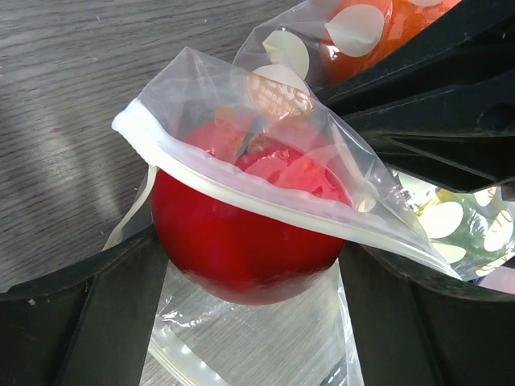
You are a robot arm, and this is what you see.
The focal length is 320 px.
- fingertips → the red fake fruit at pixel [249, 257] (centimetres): 5
